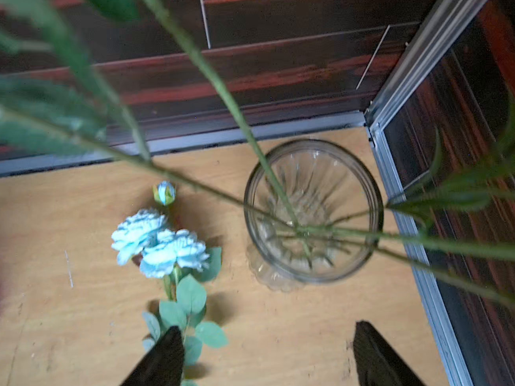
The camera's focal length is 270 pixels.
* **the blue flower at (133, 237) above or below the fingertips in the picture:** above
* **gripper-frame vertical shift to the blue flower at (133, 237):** 10.9 centimetres down
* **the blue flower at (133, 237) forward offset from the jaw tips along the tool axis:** 20.2 centimetres
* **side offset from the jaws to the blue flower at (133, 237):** 16.1 centimetres left
